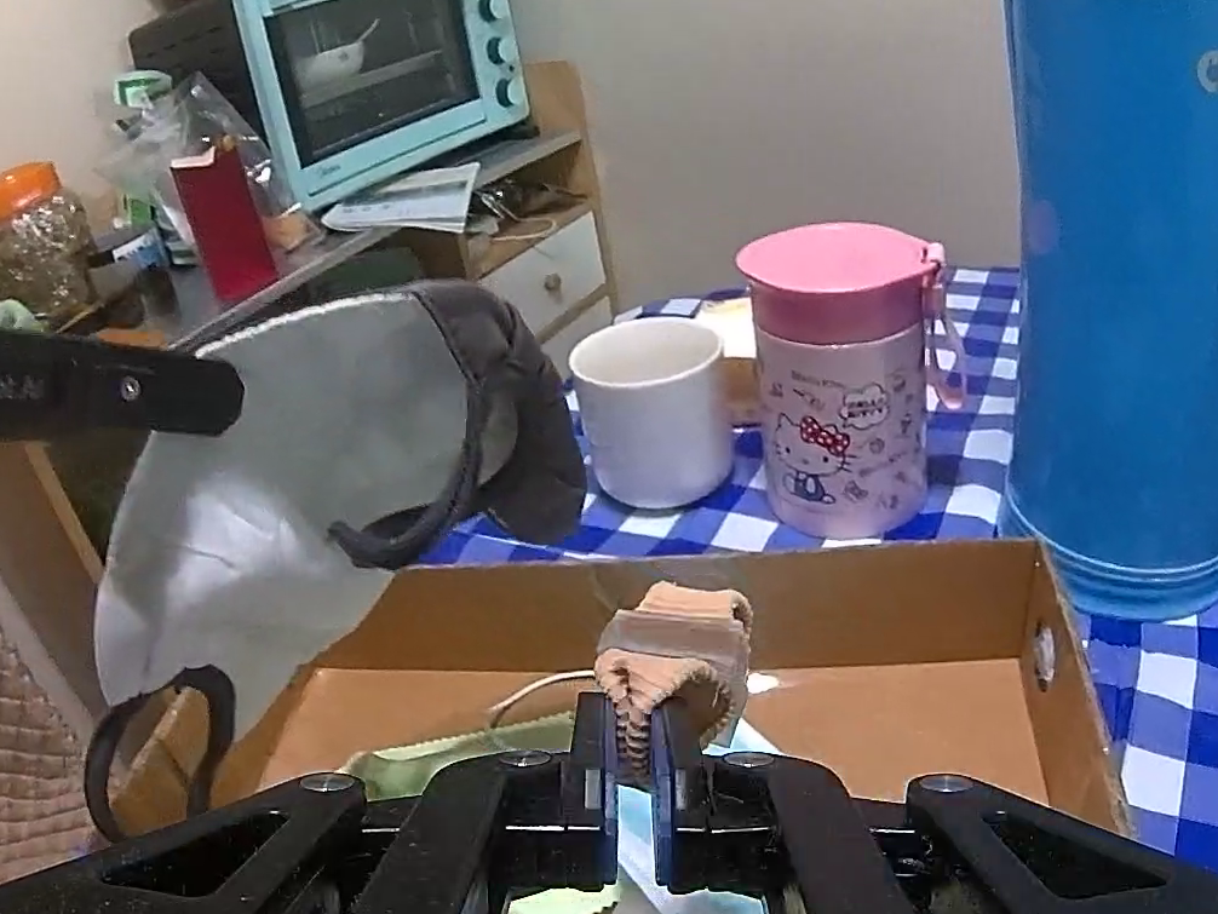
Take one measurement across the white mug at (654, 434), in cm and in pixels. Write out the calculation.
Actual size ≈ 10.6 cm
Endpoints: (640, 319), (664, 508)
Apparent size = √((664 - 640)² + (508 - 319)²) = 191 px
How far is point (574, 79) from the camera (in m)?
1.186
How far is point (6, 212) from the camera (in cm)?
76.4
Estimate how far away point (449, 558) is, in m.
0.465
